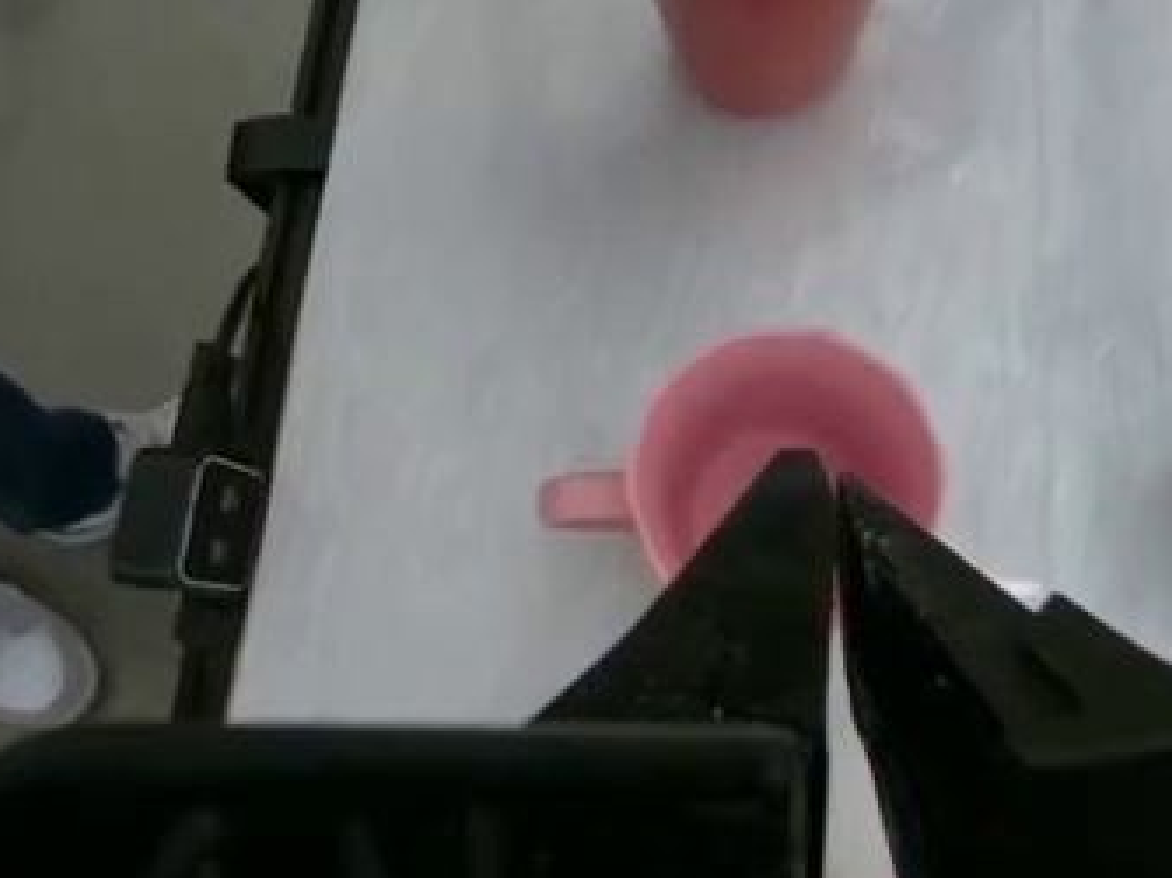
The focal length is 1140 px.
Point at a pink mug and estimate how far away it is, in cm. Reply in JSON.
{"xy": [778, 393], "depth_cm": 35.9}
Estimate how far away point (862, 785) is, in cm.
38.0
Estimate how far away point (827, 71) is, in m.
0.435
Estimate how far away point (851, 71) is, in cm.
46.5
